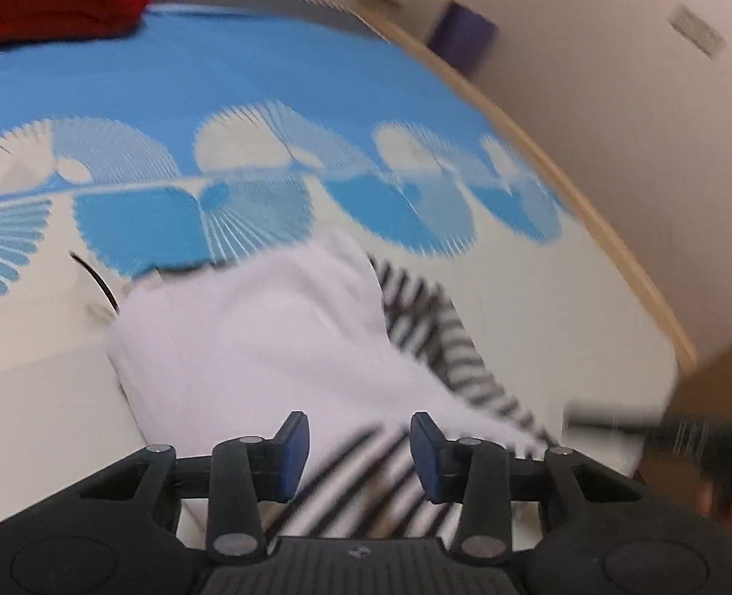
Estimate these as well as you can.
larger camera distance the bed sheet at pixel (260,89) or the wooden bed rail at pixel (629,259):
wooden bed rail
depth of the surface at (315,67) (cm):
72.5
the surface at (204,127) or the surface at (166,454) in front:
surface at (166,454)
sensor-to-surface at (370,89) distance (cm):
74.7
